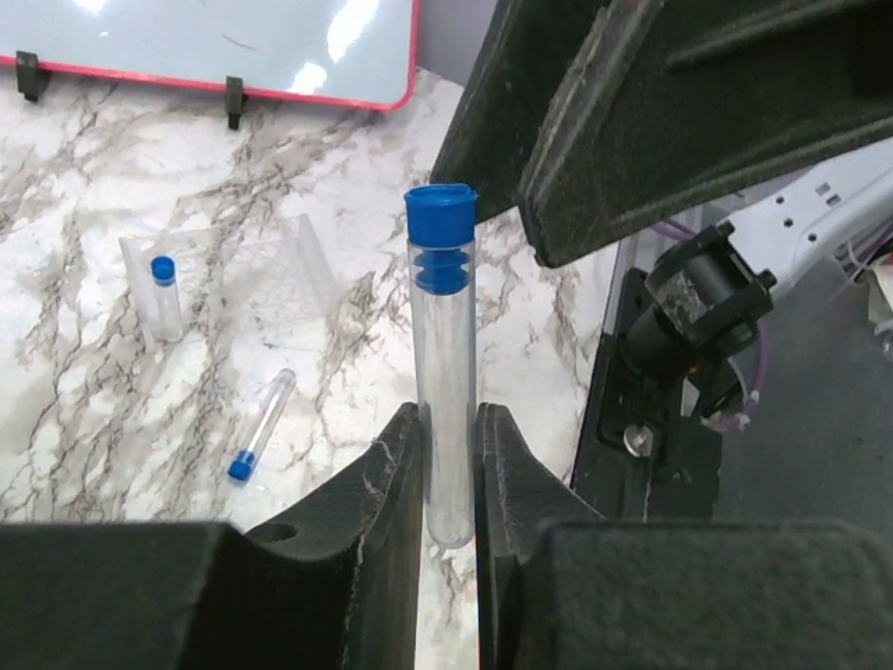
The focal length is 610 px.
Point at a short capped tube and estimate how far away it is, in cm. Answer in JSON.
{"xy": [163, 293], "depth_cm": 37.0}
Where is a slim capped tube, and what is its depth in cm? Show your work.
Pixel: (260, 425)
Edges: (235, 479), (290, 370)
Span in pixels = √((290 - 235)² + (479 - 370)²) = 122 px
True span ≈ 8.6 cm
Distance from the camera = focal length · true span / span in pixels = 610 · 8.6 / 122 = 43.0 cm
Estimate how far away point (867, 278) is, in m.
0.726
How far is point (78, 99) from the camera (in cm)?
50.4
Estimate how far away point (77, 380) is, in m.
0.389
